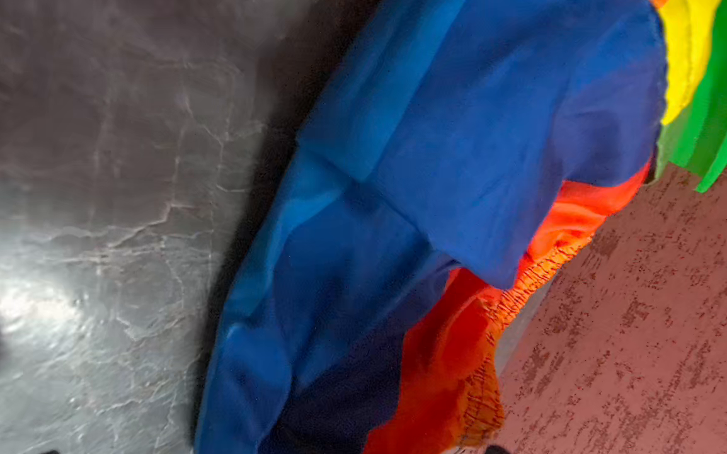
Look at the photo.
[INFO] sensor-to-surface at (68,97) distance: 7.8 centimetres.
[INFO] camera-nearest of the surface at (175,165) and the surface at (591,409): The surface at (175,165).
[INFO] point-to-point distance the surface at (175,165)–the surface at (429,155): 6.9 centimetres.
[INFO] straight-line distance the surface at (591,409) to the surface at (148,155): 81.8 centimetres.
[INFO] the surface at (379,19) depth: 12.3 centimetres.
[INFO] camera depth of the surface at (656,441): 71.9 centimetres.
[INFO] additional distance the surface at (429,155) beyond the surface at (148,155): 2.5 centimetres.
